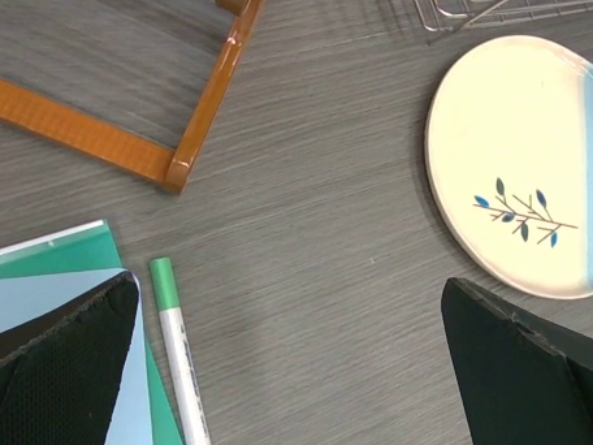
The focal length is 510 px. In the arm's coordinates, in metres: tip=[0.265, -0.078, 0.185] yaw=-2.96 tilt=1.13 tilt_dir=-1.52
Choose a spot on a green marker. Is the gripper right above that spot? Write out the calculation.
Green marker: at (195, 433)
Going straight down, the gripper lands at: (224, 316)
Error right in the picture ~ -0.015 m
Error up in the picture ~ -0.065 m
Picture right, in the arm's axes = (cos(yaw), sin(yaw)) = (cos(-2.96), sin(-2.96)) = (-0.984, -0.181)
Picture up, in the arm's axes = (-sin(yaw), cos(yaw)) = (0.181, -0.984)
Move = error right * picture right + error up * picture up = -0.015 * (-0.984, -0.181) + (-0.065) * (0.181, -0.984) = (0.003, 0.067) m
Target = tip + move = (0.265, -0.078) + (0.003, 0.067) = (0.268, -0.011) m
Length of the move = sqrt(0.003**2 + 0.067**2) = 0.067 m
Lined up (within 0.02 m)? 0.067 >= 0.02, so no
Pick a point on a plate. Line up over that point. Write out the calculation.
Plate: at (540, 164)
Going straight down, the gripper lands at: (224, 316)
Error right in the picture ~ 0.236 m
Error up in the picture ~ 0.117 m
Picture right, in the arm's axes = (cos(yaw), sin(yaw)) = (cos(-2.96), sin(-2.96)) = (-0.984, -0.181)
Picture up, in the arm's axes = (-sin(yaw), cos(yaw)) = (0.181, -0.984)
Move = error right * picture right + error up * picture up = 0.236 * (-0.984, -0.181) + 0.117 * (0.181, -0.984) = (-0.211, -0.158) m
Target = tip + move = (0.265, -0.078) + (-0.211, -0.158) = (0.054, -0.236) m
Length of the move = sqrt((-0.211)**2 + (-0.158)**2) = 0.264 m
Lined up before moving (within 0.02 m)? 0.264 >= 0.02, so no
